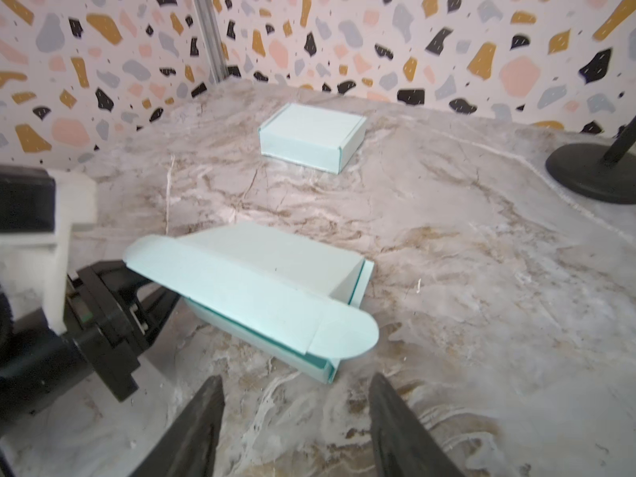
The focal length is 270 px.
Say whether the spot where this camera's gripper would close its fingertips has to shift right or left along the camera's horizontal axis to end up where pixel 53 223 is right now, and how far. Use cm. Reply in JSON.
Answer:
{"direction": "left", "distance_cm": 14.1}

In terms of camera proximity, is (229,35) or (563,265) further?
(229,35)

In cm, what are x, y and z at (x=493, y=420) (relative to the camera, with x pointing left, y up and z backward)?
(-13.3, -13.0, -21.9)

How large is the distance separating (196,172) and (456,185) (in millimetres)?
406

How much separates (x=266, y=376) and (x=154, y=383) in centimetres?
10.3

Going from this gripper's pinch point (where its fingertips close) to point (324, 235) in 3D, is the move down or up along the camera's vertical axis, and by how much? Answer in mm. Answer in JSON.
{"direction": "up", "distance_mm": 53}

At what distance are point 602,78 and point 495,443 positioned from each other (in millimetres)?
536

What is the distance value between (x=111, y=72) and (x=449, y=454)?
2.586ft

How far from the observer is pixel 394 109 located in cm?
55.4

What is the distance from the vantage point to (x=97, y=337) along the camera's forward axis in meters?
0.150

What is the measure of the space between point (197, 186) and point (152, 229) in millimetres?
98

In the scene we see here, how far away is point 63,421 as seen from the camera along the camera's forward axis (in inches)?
8.45

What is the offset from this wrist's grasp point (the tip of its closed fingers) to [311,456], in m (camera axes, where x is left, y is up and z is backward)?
(-0.003, -0.104, -0.108)

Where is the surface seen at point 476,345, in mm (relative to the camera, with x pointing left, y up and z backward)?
(-141, -90, -254)

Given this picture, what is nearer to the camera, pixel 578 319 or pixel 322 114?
pixel 578 319

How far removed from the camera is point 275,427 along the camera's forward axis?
0.702 feet

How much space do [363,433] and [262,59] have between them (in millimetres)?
764

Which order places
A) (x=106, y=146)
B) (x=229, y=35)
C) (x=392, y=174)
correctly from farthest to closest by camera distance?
(x=229, y=35), (x=106, y=146), (x=392, y=174)

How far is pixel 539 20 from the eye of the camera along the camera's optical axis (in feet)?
1.437

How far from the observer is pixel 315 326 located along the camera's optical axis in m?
0.132

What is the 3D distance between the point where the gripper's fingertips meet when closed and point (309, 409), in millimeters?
152

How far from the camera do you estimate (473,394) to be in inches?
9.02

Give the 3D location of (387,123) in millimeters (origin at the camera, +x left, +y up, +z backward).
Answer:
(-130, 205, -520)

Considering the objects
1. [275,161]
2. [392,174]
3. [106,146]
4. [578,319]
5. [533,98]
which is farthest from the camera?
[106,146]

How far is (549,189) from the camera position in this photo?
38.7 centimetres

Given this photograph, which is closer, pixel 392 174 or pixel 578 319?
pixel 578 319

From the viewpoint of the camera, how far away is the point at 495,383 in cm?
23.5
